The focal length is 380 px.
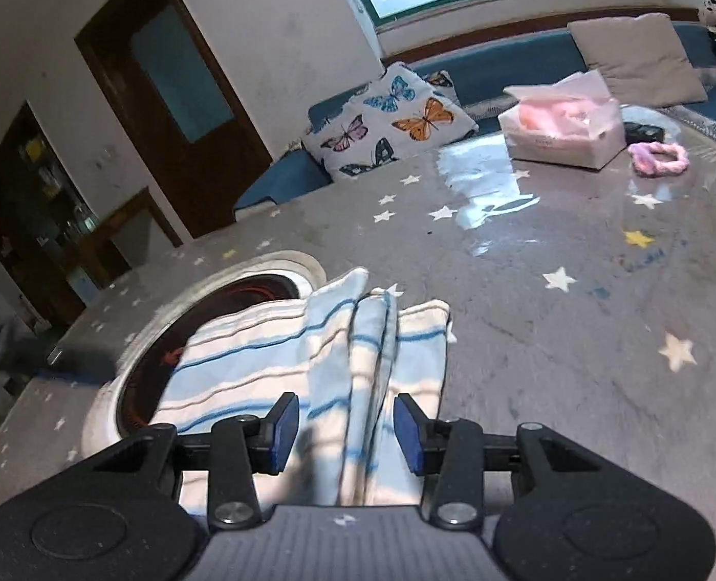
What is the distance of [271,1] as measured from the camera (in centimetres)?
151.5

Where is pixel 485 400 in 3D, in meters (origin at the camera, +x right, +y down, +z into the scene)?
(0.065, 0.055, 0.181)

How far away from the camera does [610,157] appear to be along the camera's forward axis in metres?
0.308

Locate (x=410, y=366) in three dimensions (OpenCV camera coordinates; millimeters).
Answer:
(29, 42, 209)

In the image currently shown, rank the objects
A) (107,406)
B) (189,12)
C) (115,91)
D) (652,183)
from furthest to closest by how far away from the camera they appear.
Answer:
(115,91) > (189,12) > (107,406) > (652,183)

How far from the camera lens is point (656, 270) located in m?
0.188

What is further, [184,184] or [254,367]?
[184,184]

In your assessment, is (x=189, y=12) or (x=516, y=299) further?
(x=189, y=12)

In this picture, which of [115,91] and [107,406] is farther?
[115,91]

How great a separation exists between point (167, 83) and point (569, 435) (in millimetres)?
2869

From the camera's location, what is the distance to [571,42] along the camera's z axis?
4.112 feet

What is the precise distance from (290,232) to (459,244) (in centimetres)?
25.7

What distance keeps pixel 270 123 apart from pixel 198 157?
2.307 ft

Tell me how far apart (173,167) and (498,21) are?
2328 millimetres

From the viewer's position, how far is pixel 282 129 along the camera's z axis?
1964 mm

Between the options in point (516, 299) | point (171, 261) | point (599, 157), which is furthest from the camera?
point (171, 261)

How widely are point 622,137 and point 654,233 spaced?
174 mm

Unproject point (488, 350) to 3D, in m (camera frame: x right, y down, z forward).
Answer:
(0.074, 0.033, 0.206)

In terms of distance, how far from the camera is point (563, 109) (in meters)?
0.309

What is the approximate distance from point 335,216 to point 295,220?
8.1 cm

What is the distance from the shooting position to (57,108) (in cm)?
193.4

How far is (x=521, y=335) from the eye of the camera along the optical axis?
203 millimetres

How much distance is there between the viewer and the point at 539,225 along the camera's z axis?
27.9 centimetres
